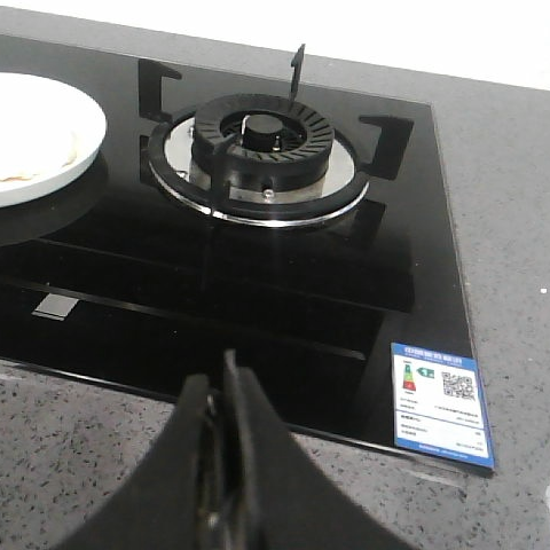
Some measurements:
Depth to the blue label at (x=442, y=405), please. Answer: 0.289 m
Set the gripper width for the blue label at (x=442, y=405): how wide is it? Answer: 0.048 m
